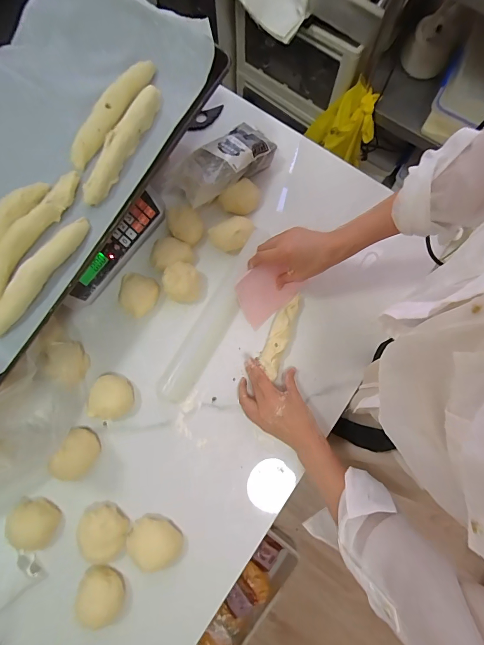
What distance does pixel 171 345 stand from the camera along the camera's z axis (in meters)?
0.594

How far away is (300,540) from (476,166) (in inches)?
50.08

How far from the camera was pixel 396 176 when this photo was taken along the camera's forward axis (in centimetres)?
133.9

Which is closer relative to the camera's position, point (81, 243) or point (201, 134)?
point (81, 243)

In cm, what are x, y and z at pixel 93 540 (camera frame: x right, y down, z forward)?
(-20.5, 30.4, 44.9)

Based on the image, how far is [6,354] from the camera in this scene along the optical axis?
1.423 feet

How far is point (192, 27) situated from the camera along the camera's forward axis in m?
0.515

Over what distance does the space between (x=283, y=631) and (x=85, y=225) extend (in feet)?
4.910

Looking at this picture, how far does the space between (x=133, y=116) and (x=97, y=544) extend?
61.0cm

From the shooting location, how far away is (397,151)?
133.3 cm

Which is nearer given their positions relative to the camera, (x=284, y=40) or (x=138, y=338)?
(x=138, y=338)

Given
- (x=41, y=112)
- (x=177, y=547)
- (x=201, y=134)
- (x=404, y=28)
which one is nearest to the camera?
(x=177, y=547)

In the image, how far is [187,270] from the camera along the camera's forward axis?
540 mm

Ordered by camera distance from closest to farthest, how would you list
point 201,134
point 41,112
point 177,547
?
point 177,547, point 41,112, point 201,134

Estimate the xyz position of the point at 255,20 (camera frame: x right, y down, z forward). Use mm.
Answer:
(42, -945, 1077)

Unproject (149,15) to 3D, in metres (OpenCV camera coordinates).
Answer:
(-0.139, -0.464, 0.522)

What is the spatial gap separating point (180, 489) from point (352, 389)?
1.054 feet

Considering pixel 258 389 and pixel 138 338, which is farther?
pixel 138 338

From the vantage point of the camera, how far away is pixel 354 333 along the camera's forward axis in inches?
22.06

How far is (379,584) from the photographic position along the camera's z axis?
289mm

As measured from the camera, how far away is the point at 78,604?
0.430m

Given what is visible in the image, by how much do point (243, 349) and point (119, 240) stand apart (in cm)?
26.8

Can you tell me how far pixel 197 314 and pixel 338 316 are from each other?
242 millimetres
